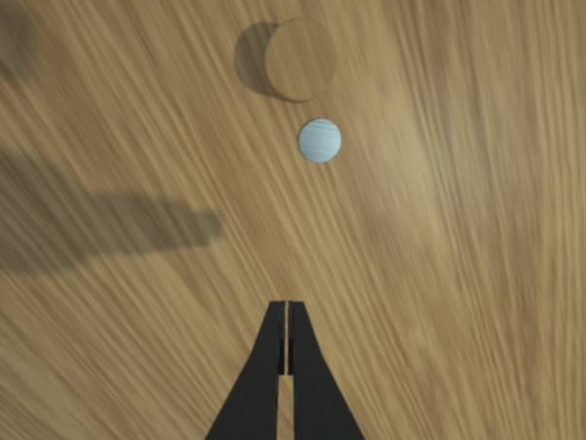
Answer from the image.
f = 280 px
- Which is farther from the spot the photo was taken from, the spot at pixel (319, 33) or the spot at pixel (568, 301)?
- The spot at pixel (568, 301)
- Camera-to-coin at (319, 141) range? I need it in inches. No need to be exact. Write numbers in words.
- Seven inches
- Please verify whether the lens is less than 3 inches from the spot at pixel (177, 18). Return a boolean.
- False
